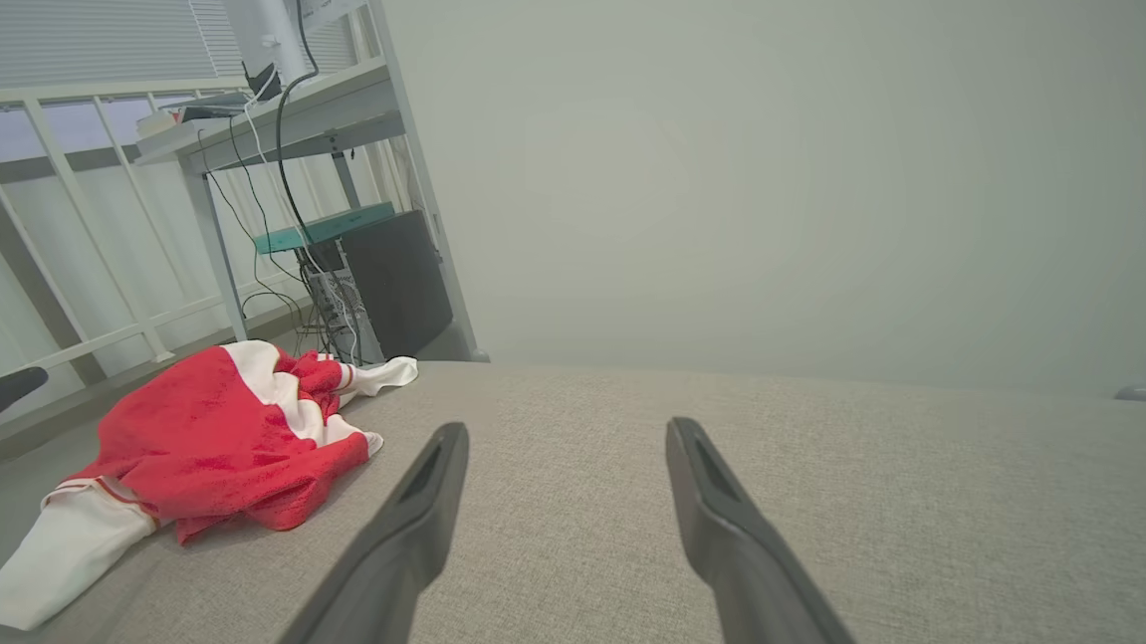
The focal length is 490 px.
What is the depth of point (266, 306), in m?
2.547
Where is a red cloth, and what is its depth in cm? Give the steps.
Location: (204, 449)
Endpoints: (98, 458), (346, 425)
Span in the image = √((346 − 98)² + (458 − 425)²) = 250 px
Actual span ≈ 18.5 cm
Distance from the camera = focal length × actual span / span in the image = 490 × 18.5 / 250 = 36.3 cm
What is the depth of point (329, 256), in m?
1.487
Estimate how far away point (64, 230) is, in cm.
185.0
